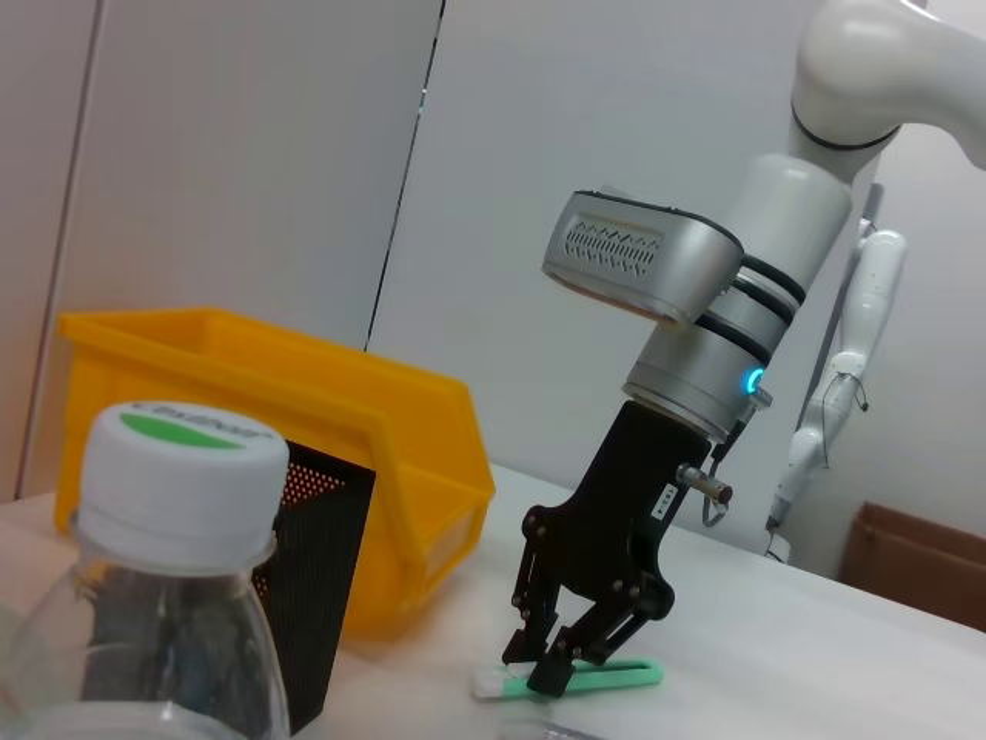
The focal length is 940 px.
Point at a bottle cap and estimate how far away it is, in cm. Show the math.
Pixel: (185, 463)
Edge pixels: (82, 470), (276, 509)
Span in the image = √((276 − 82)² + (509 − 470)²) = 198 px
Actual span ≈ 3.0 cm
Depth = focal length × actual span ÷ span in the image = 940 × 3.0 ÷ 198 = 14.2 cm
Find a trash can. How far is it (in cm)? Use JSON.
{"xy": [264, 400], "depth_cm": 45.6}
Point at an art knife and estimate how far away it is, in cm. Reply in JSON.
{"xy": [607, 674], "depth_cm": 48.9}
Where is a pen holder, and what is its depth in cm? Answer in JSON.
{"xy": [318, 571], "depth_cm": 36.0}
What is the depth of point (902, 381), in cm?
256.9
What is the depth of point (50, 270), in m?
0.521
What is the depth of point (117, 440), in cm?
14.3
